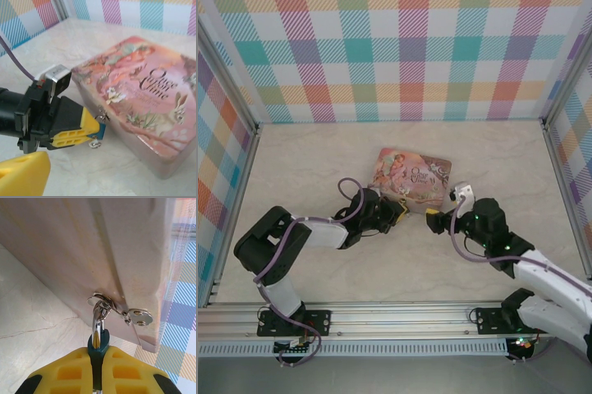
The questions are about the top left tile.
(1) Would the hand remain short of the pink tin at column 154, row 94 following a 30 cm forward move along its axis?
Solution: no
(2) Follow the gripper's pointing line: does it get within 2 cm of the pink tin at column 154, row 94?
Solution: no
